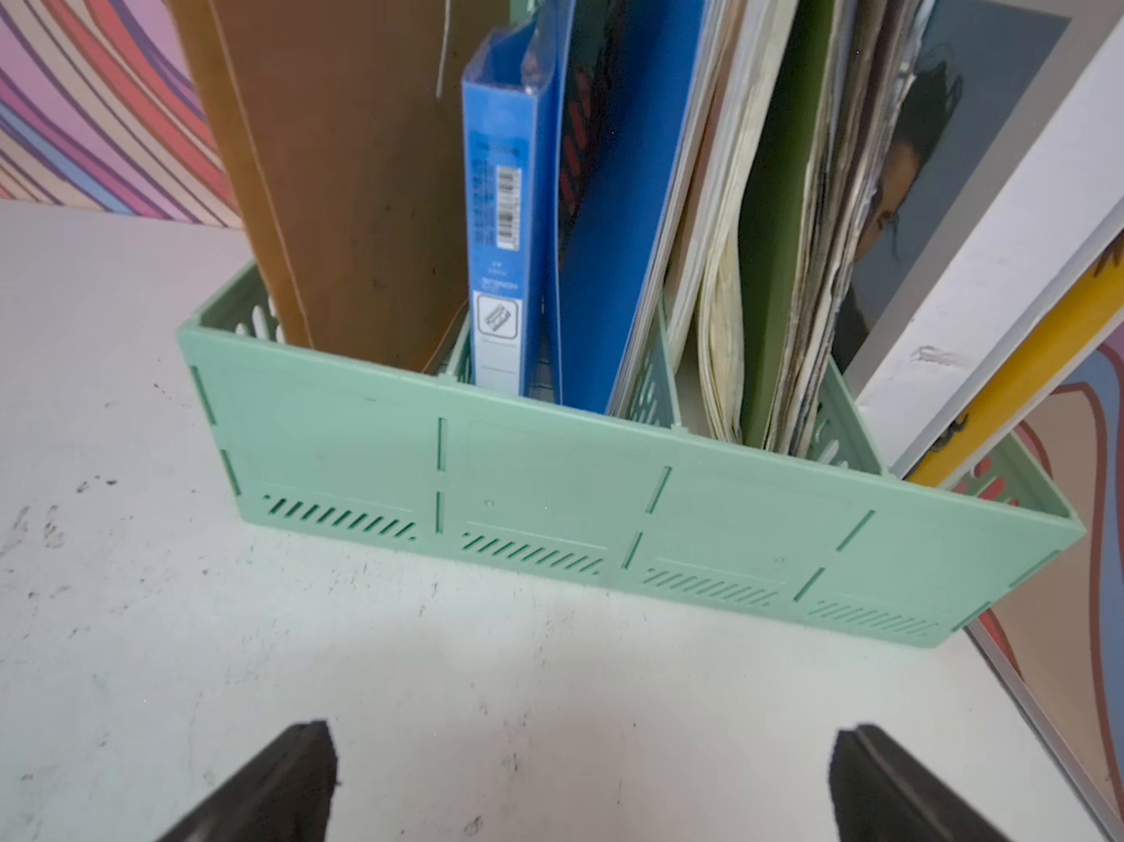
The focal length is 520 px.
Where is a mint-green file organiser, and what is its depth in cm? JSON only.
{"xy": [368, 453], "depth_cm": 18.9}
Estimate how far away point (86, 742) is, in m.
0.16
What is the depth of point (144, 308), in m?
0.28
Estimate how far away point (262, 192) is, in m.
0.15
